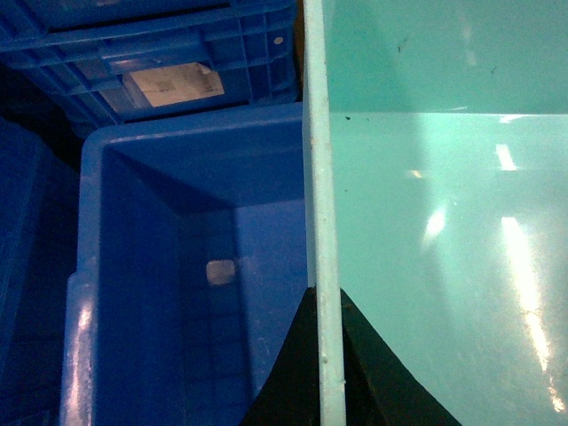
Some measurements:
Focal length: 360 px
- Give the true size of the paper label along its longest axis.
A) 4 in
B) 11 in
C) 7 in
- A)
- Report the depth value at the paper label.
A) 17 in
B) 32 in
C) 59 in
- A)
